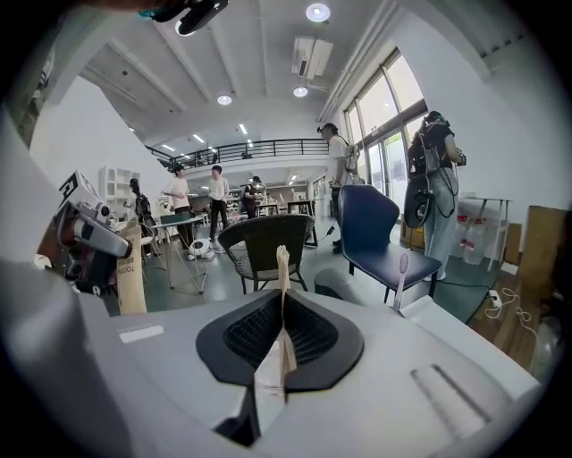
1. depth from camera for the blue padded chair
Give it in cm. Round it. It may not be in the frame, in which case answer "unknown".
73 centimeters
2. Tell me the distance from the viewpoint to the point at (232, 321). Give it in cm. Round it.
6 centimeters
